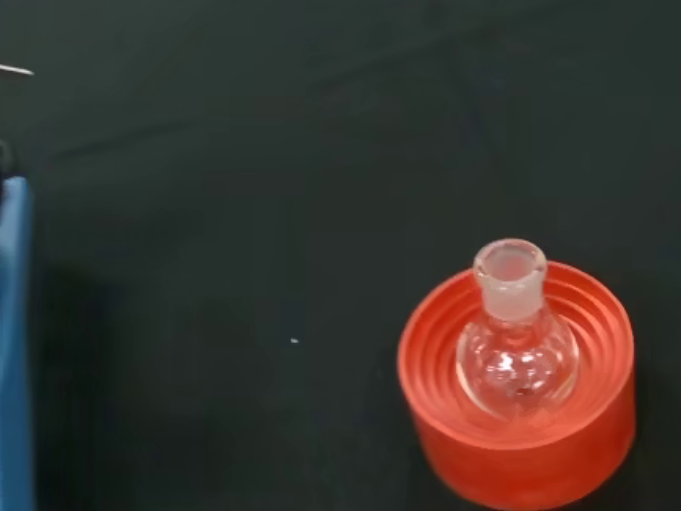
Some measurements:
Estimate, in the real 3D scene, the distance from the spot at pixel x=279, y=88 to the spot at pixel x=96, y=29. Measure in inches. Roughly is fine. Somewhere around 7 in.
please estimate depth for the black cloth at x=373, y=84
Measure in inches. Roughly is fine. Roughly 24 in from the viewpoint.
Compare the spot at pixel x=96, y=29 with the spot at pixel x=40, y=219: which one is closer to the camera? The spot at pixel x=40, y=219, by the look of it.
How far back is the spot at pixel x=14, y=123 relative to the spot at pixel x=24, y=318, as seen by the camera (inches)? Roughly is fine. Approximately 8 in.
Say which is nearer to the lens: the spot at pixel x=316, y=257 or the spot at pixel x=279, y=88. The spot at pixel x=316, y=257, I think.
